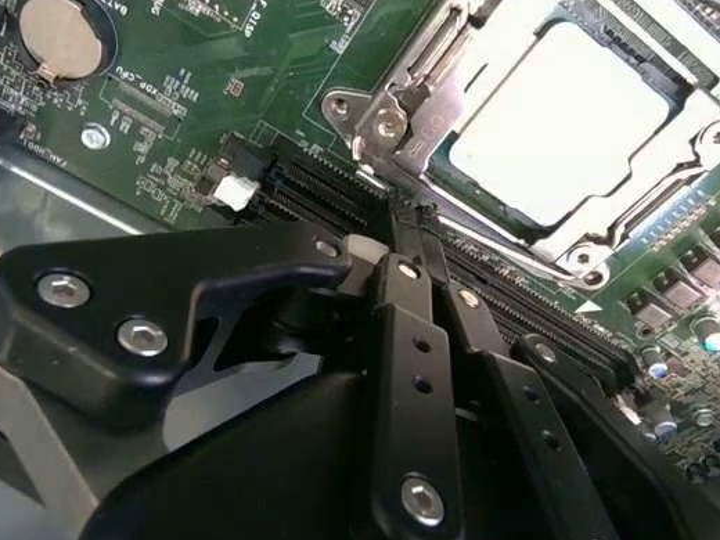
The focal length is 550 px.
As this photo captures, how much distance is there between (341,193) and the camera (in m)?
0.156

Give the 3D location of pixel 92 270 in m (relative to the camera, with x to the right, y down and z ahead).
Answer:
(-0.037, 0.000, 0.077)

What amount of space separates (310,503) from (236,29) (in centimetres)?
11.4

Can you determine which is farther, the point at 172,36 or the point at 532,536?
the point at 172,36

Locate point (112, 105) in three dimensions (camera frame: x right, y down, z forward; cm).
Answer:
(-6.7, -4.4, 14.8)

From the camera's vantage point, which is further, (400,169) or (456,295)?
(400,169)

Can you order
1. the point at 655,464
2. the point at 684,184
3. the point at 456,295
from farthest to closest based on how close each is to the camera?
the point at 684,184
the point at 456,295
the point at 655,464

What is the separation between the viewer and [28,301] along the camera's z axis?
2.64 inches

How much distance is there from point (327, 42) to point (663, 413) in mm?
174

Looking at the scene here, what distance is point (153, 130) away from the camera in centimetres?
15.1

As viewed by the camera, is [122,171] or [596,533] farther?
[122,171]

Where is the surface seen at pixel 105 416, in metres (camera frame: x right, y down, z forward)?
(-0.031, 0.018, 0.068)

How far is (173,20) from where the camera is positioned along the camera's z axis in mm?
133

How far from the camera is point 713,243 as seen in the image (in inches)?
6.18

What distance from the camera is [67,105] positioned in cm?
14.9

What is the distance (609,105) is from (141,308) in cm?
11.5

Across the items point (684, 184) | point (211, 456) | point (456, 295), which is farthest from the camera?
point (684, 184)

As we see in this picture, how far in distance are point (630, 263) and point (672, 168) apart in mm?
35

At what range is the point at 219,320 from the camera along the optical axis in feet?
0.304

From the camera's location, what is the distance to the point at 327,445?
0.241ft

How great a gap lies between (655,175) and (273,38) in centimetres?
10.4

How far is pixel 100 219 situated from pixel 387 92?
3.58 inches

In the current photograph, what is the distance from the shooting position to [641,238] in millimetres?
161
